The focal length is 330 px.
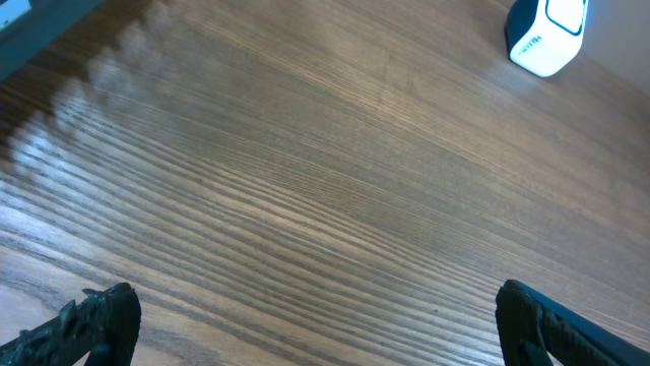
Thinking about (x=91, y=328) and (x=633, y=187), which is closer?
(x=91, y=328)

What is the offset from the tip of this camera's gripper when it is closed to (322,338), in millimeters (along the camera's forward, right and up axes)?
(135, -2, -74)

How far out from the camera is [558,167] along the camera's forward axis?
432 millimetres

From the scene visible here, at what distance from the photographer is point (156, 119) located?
24.9 centimetres

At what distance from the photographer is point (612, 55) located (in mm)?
617

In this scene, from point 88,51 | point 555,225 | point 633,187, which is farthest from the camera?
point 633,187

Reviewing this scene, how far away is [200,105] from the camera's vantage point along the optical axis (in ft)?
0.88

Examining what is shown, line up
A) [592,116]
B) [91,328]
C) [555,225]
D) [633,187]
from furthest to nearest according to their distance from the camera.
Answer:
[592,116] > [633,187] > [555,225] > [91,328]

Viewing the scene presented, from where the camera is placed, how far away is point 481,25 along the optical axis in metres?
0.51

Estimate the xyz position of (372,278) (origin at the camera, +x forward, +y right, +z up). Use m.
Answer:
(0.264, 0.037, -0.075)

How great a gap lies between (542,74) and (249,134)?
1.582 ft

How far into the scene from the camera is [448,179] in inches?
13.47

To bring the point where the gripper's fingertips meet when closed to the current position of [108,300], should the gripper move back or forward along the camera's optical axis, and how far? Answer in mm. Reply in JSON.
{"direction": "back", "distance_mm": 18}

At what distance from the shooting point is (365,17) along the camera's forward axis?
40.4 cm

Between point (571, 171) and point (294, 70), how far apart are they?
0.39 metres

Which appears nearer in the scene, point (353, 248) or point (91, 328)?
point (91, 328)

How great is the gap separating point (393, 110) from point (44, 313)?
1.061 feet

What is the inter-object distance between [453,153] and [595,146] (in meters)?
0.30

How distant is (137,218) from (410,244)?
0.705ft

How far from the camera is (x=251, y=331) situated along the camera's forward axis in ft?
0.70

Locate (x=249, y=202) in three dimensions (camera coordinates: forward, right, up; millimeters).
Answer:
(250, -58, -14)

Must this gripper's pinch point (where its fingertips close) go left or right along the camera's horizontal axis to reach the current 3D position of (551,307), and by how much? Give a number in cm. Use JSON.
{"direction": "right", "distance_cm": 5.1}

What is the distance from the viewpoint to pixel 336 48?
36.0cm

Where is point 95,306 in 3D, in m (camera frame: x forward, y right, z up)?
(0.074, -0.052, -0.028)

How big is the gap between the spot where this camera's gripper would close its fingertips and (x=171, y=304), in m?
0.15

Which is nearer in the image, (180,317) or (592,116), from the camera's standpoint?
(180,317)

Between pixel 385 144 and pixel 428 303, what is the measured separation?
0.15m
